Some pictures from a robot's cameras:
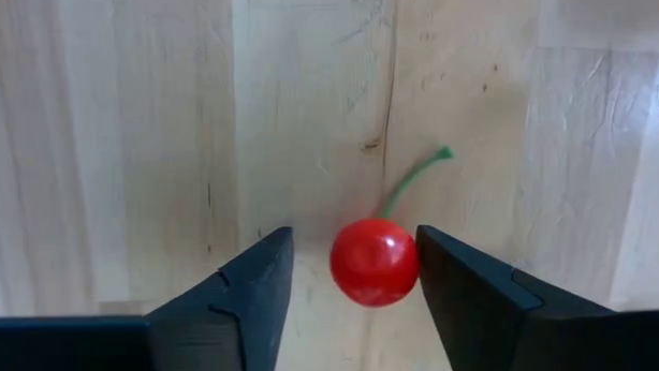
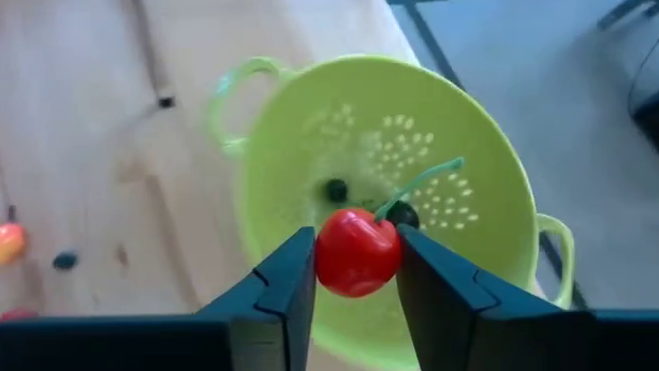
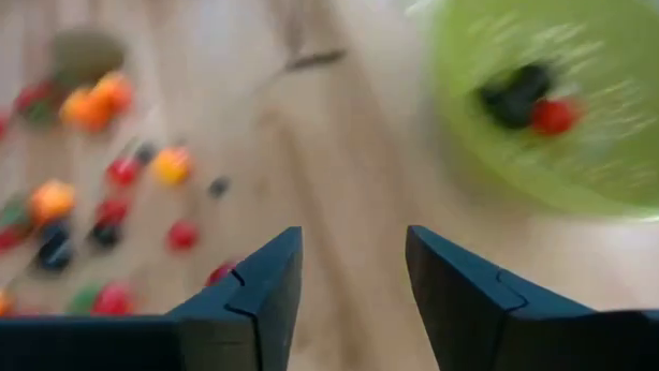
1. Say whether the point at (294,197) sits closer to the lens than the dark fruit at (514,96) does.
No
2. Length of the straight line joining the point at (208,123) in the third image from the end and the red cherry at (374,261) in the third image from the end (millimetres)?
60 millimetres
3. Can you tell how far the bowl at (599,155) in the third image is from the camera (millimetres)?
203 millimetres
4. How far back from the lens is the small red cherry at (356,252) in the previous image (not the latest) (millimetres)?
95 millimetres
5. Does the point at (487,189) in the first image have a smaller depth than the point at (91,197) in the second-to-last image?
Yes
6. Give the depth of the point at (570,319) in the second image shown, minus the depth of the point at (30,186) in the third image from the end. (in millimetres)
-57 millimetres
